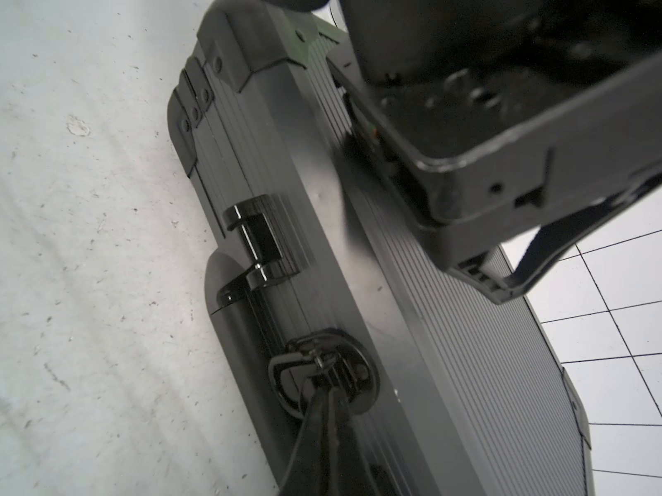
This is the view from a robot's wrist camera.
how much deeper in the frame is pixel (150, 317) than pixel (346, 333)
3.5 cm.
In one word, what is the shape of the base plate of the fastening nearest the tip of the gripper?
Round
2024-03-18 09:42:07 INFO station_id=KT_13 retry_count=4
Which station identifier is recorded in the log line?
KT_13
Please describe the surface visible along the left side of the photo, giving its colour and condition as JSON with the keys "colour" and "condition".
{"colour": "white", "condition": "marked with small specks and scuffs"}
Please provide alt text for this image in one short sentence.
A gripper reaches towards a latch on a grey ribbed case with a black object above it.
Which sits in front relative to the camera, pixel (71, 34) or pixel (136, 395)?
Pixel (136, 395).
